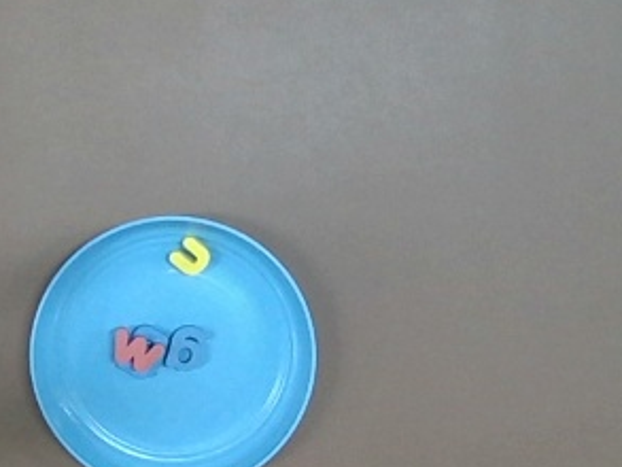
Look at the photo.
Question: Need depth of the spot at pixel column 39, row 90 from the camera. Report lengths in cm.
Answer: 54.9

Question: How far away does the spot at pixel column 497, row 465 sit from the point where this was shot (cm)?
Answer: 62.1

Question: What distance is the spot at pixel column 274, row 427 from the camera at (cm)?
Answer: 57.7

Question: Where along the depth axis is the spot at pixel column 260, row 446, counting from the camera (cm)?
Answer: 57.6

